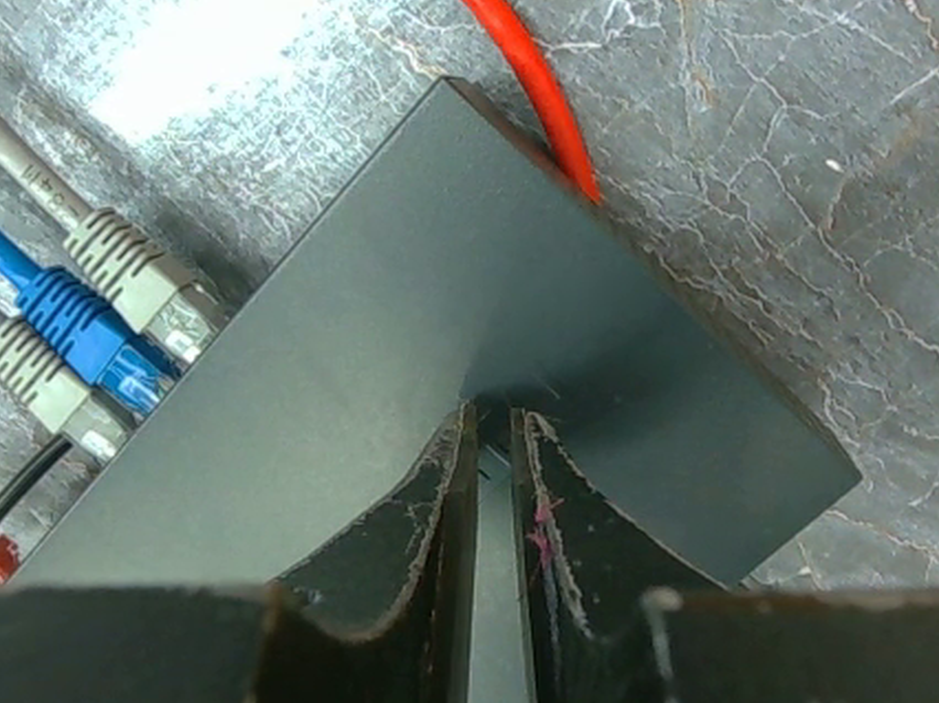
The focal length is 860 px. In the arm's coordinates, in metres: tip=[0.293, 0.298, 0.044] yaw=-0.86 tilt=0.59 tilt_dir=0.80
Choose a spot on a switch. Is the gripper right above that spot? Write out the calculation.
Switch: at (446, 311)
Going straight down, the gripper lands at: (497, 427)
Gap right in the picture ≈ -0.009 m
Gap up in the picture ≈ 0.021 m
Picture right, in the arm's axes = (cos(yaw), sin(yaw)) = (cos(-0.86), sin(-0.86)) = (0.652, -0.758)
Picture up, in the arm's axes = (-sin(yaw), cos(yaw)) = (0.758, 0.652)
Move = gap right · picture right + gap up · picture up = -0.009 · (0.652, -0.758) + 0.021 · (0.758, 0.652) = (0.010, 0.021) m
Goal = tip + move = (0.293, 0.298) + (0.010, 0.021) = (0.303, 0.319) m
Distance to move = √(0.010² + 0.021²) = 0.023 m
Lined up (within 0.02 m)? 0.023 ≥ 0.02, so no
